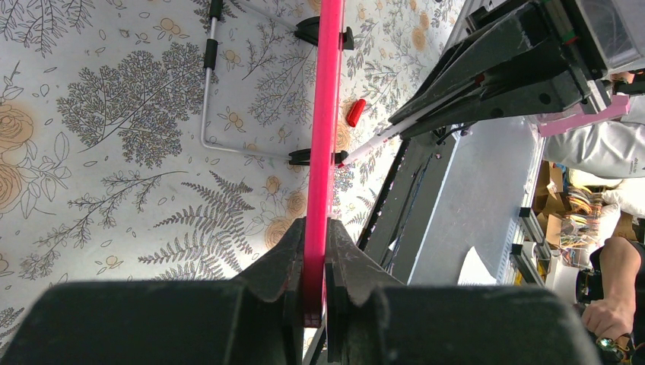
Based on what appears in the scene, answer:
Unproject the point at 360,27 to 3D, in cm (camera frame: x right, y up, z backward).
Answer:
(5.0, 21.8, -44.8)

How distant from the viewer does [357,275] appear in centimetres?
8.1

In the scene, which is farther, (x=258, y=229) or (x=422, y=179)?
(x=422, y=179)

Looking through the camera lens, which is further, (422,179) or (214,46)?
(422,179)

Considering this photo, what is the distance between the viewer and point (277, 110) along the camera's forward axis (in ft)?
1.169

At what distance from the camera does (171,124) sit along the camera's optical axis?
28.4cm

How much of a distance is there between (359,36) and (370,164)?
0.580 ft

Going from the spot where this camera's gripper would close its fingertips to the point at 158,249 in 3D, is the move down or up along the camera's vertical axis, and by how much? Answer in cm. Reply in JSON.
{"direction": "down", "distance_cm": 3.5}

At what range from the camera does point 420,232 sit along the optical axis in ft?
1.802

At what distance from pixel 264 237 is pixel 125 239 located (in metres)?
0.130

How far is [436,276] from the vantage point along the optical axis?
583mm

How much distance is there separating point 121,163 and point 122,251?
0.070 metres

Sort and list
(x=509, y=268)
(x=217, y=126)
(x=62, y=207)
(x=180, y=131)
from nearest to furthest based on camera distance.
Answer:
1. (x=62, y=207)
2. (x=180, y=131)
3. (x=217, y=126)
4. (x=509, y=268)

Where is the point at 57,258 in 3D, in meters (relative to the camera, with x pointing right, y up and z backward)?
(-0.192, -0.053, -0.232)

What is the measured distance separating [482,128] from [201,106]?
618 millimetres

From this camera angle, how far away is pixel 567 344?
31 mm

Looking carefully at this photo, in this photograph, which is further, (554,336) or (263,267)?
(263,267)

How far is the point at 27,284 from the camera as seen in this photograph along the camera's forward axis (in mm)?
222

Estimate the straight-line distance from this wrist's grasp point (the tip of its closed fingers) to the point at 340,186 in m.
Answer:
0.275

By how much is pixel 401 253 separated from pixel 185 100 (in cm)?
37.7

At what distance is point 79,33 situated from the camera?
0.240m

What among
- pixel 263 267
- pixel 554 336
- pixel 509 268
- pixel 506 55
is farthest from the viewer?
pixel 509 268

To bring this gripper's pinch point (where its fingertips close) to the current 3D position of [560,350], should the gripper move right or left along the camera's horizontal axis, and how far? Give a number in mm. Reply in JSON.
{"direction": "right", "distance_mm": 24}

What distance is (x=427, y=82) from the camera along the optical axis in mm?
264

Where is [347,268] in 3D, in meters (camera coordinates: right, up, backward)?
(0.006, -0.022, -0.087)

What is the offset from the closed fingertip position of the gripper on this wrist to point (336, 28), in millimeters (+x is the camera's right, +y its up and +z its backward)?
(6, 65, 54)

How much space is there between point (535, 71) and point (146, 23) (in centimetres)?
29.2
